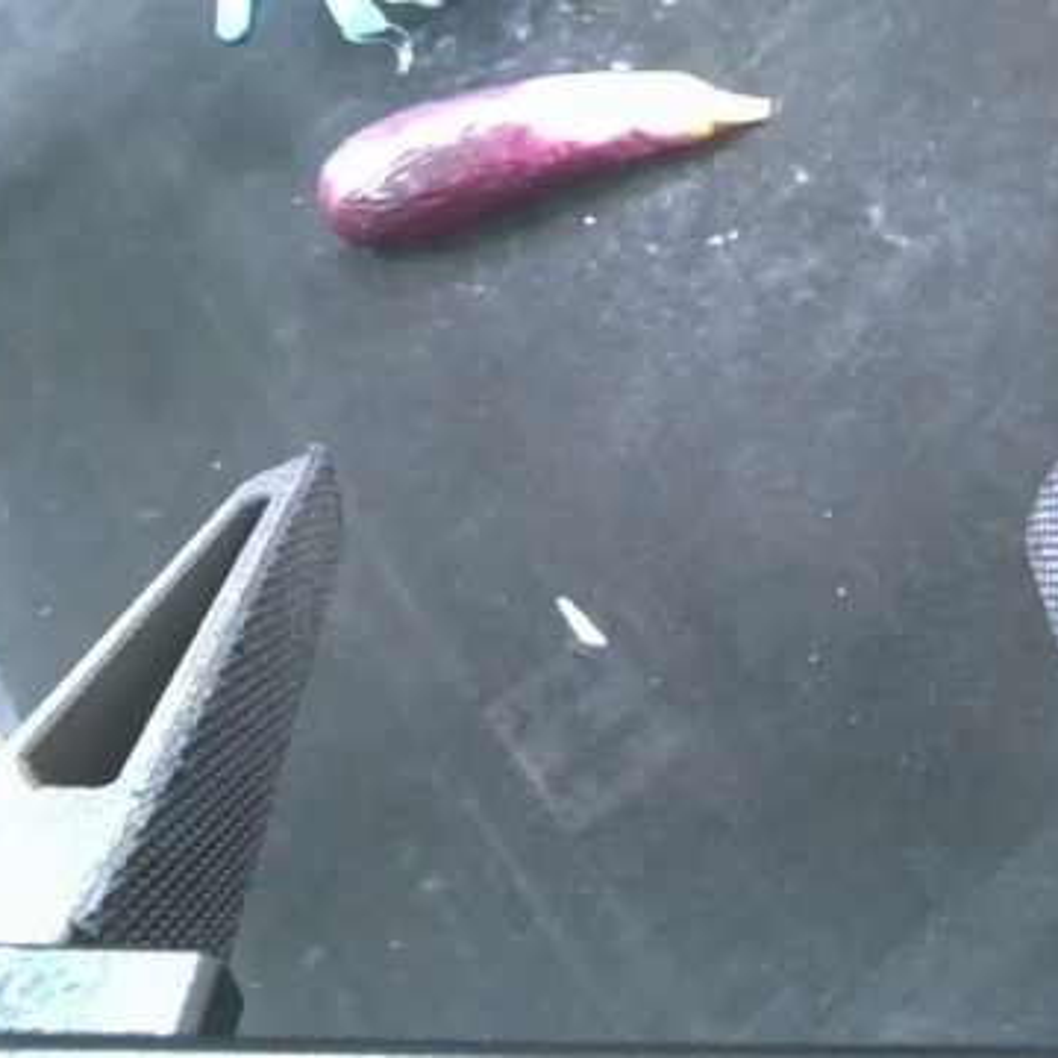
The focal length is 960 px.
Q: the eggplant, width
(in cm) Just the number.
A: 4.0
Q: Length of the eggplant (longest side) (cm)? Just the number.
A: 15.0
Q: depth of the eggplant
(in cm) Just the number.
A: 35.0
